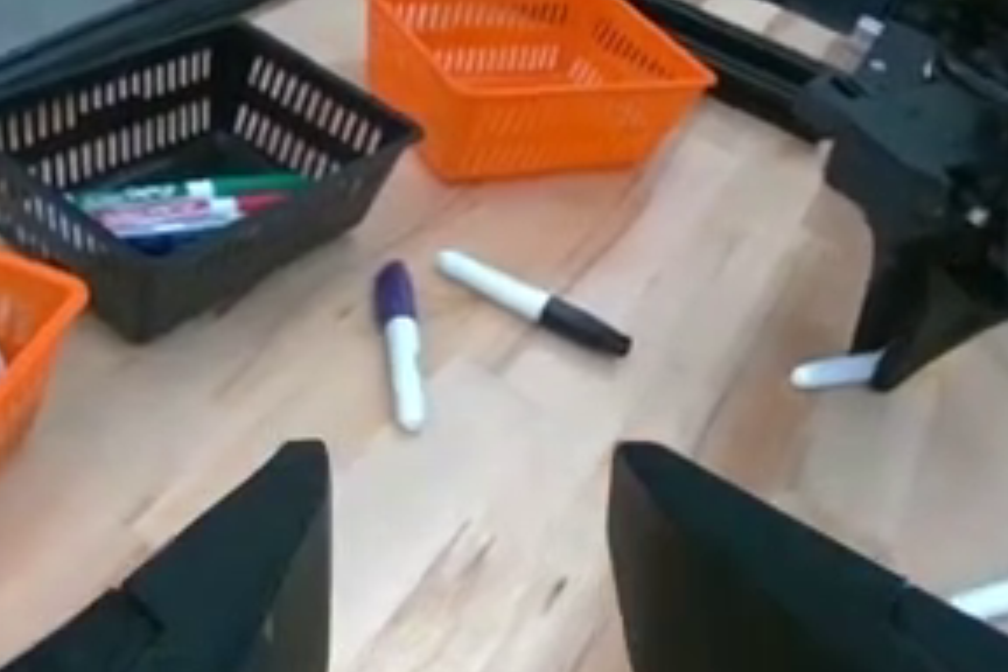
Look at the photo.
(1) Grasp planning: width of the black basket at (211, 103), in cm?
Solution: 16.5 centimetres
(2) In this picture, how far from the camera is the black basket at (211, 103), in cm?
Solution: 51.8 centimetres
